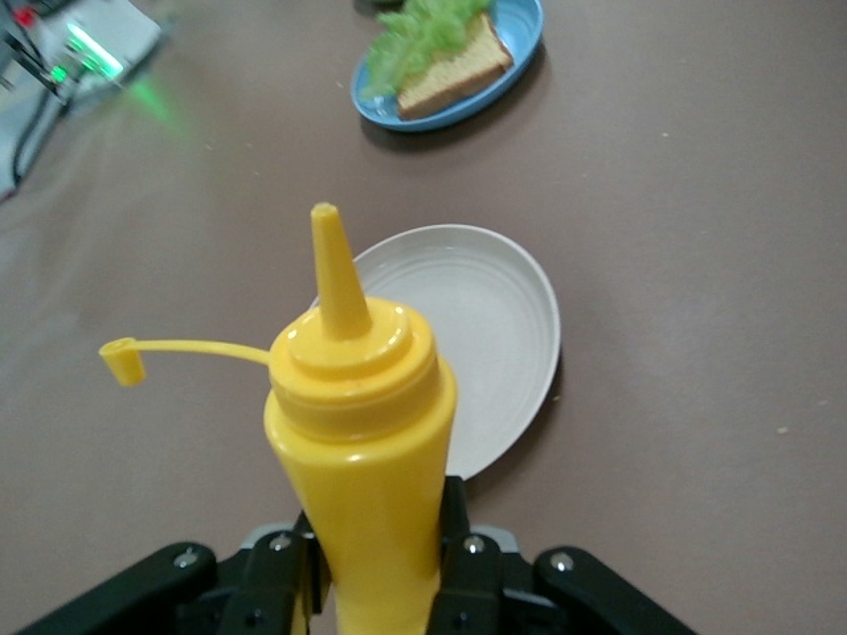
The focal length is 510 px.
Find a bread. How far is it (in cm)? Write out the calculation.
Location: (454, 78)
Edge pixels: (410, 119), (497, 37)
Size in the image = √((497 - 410)² + (119 - 37)²) = 120 px
Actual size ≈ 11.5 cm
Depth = focal length · actual size / size in the image = 510 · 11.5 / 120 = 48.9 cm
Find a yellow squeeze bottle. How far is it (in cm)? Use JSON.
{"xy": [360, 406], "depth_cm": 9.6}
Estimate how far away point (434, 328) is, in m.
0.365
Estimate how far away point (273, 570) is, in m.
0.107
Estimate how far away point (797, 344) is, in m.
0.270
